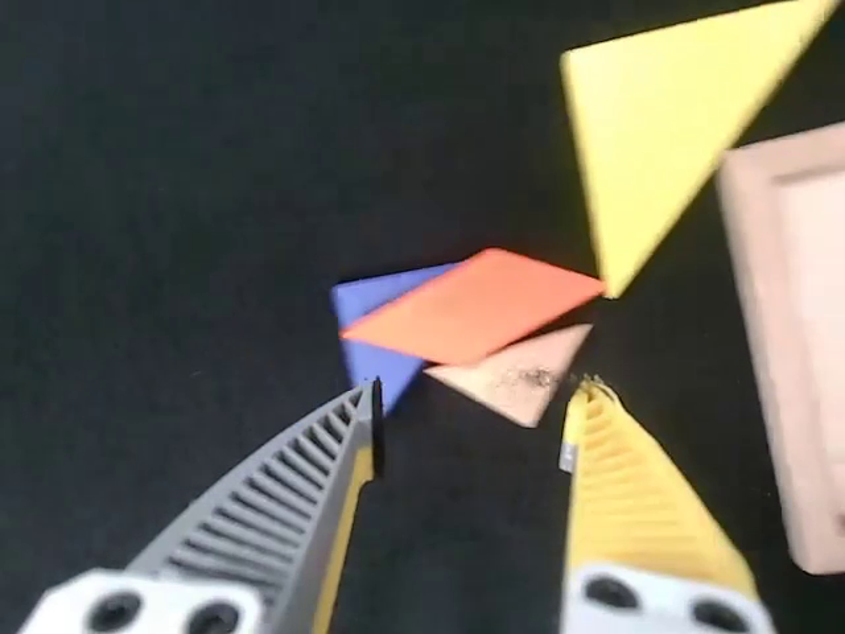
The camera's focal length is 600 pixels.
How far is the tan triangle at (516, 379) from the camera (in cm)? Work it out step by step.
True span ~ 2.4 cm
Endpoints: (507, 347), (531, 427)
Span in pixels = sqrt((531 - 507)**2 + (427 - 347)**2) = 84 px
Depth = focal length * true span / span in pixels = 600 * 2.4 / 84 = 17.1 cm
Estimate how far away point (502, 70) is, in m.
0.174
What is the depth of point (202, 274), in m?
0.192
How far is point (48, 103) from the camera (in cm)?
19.5
